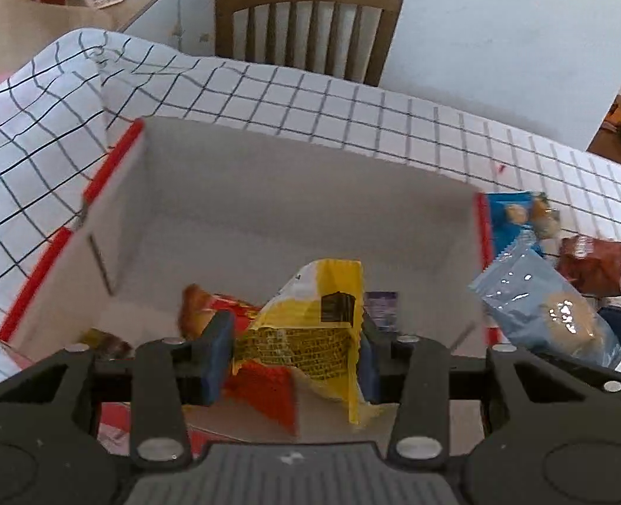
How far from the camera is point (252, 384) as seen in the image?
26.4cm

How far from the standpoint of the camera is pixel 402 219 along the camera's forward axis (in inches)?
14.03

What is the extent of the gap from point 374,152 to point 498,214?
16.0 cm

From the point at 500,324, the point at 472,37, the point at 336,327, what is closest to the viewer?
the point at 336,327

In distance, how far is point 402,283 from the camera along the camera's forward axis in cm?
38.6

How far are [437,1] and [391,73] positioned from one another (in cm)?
26.6

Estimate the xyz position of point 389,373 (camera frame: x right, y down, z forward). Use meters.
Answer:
(0.019, 0.029, 0.101)

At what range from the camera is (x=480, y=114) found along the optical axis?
4.135 feet

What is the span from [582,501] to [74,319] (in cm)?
30.5

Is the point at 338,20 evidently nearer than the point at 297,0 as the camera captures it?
No

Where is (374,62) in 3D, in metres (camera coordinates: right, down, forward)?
(0.166, -0.473, 1.031)

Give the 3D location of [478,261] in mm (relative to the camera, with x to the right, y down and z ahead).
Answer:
(116, 8, 290)

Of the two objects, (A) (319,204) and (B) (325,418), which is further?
(A) (319,204)

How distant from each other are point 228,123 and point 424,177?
0.869 ft

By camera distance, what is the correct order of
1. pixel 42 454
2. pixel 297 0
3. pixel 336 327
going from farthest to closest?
pixel 297 0 → pixel 336 327 → pixel 42 454

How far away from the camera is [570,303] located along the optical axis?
17.1 cm

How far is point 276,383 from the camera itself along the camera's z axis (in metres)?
0.27

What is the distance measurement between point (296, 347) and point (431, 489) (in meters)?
0.08

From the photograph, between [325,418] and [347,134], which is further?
[347,134]

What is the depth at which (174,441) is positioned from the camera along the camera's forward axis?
0.06 m

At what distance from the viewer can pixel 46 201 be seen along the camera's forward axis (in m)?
0.37

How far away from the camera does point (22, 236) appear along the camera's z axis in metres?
0.35

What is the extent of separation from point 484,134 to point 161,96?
43.0 centimetres
